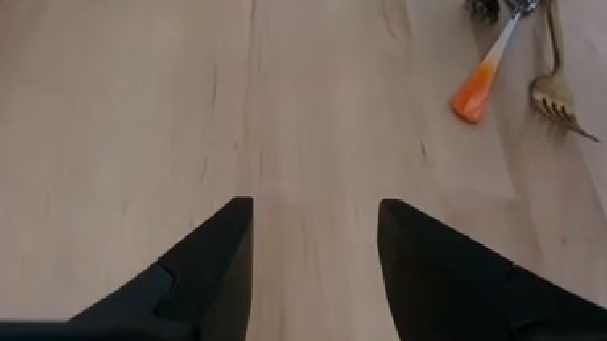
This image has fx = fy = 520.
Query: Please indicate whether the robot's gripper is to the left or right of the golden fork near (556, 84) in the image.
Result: Left.
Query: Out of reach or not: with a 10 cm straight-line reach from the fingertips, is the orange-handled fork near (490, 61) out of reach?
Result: Yes.
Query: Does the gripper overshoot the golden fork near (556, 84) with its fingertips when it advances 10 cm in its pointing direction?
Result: No.
